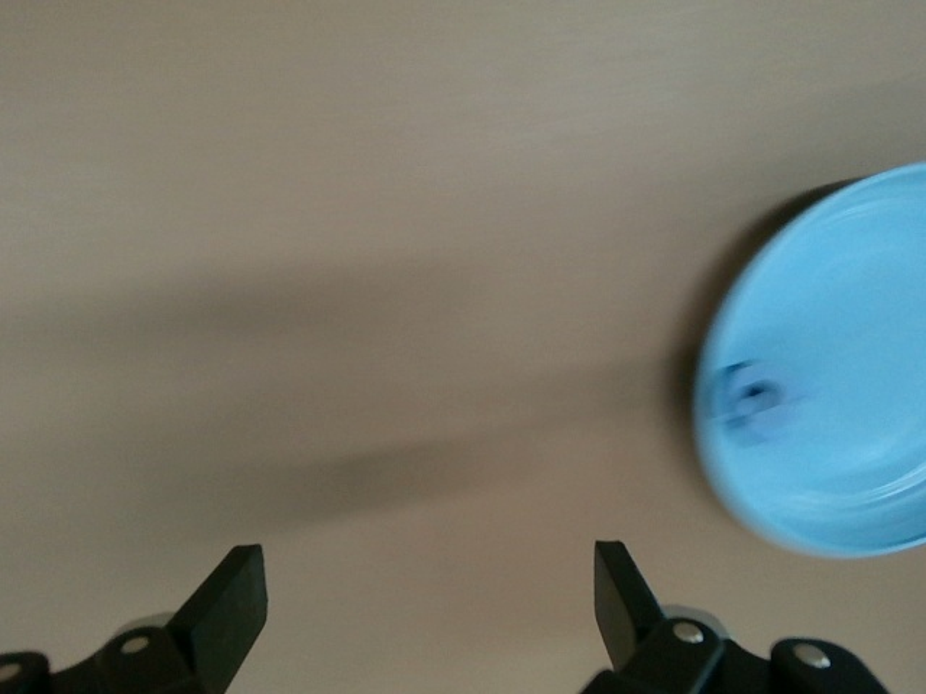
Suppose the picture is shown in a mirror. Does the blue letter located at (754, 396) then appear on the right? No
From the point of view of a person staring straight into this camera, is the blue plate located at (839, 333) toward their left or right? Left
